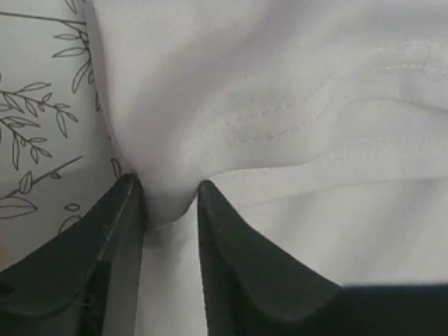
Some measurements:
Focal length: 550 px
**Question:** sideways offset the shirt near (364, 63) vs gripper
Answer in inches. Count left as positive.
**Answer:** -2.4

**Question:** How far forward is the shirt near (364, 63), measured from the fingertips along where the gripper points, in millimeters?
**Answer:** 40

